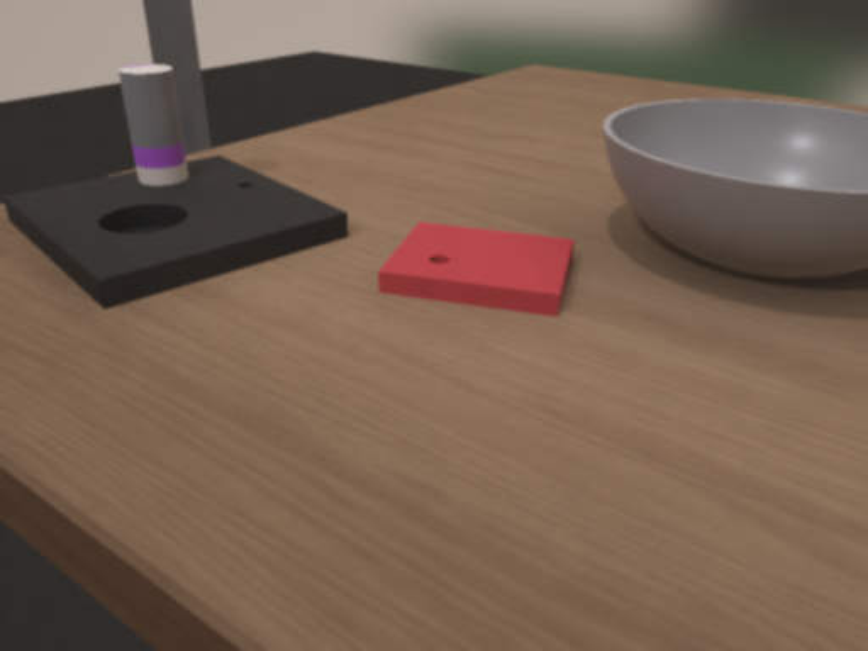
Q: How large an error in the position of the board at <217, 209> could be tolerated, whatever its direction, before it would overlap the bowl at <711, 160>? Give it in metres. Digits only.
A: 0.111
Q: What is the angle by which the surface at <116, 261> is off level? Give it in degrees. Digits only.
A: 0
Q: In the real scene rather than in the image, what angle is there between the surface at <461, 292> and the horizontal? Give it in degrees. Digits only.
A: 90
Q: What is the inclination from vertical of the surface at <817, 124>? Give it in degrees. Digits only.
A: 14
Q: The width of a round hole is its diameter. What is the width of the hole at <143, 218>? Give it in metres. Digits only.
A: 0.035
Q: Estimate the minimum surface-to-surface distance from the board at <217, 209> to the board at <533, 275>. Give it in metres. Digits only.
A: 0.031
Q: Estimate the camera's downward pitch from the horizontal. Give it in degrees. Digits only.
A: 29
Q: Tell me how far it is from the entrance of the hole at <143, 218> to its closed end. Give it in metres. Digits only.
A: 0.010
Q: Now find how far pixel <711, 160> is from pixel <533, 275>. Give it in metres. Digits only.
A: 0.148
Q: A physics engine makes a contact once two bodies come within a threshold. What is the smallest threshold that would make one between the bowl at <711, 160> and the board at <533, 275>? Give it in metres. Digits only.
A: 0.027
